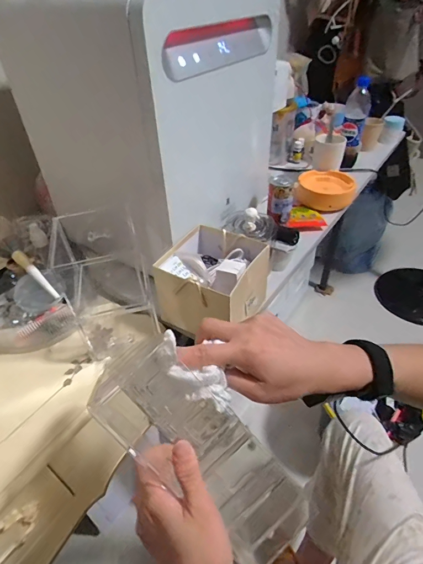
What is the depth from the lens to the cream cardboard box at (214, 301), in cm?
57.0
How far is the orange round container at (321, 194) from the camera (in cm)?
88.0
